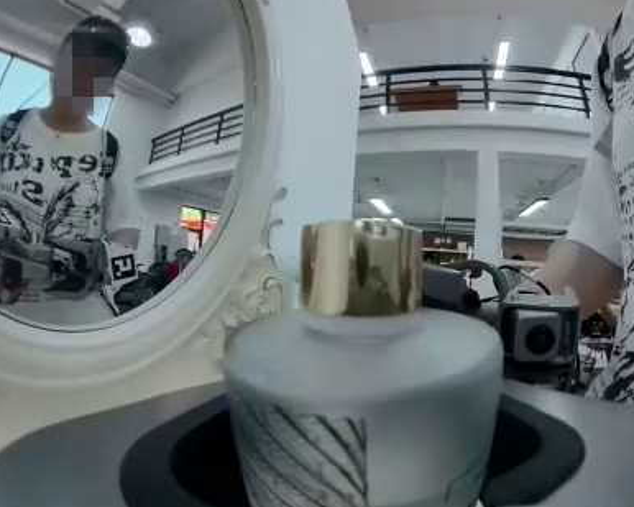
The distance between the lens and the spot at pixel (470,92) is 8.3 ft.
The distance between the lens and the spot at pixel (467,132) is 7.7 ft.
The distance between the lens and the spot at pixel (332,132) is 2.5 ft.
